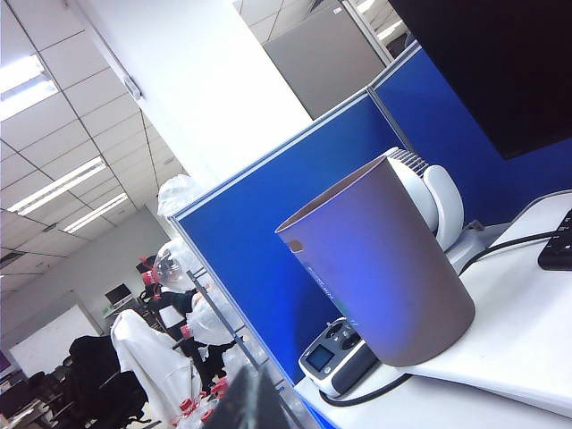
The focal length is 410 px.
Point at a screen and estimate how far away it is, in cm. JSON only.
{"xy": [318, 357], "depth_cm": 78.8}
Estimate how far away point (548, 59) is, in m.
0.51
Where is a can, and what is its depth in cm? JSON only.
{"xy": [380, 259], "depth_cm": 52.2}
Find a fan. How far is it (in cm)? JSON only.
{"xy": [429, 201], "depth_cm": 78.8}
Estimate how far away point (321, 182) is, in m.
0.96
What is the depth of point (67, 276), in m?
5.43
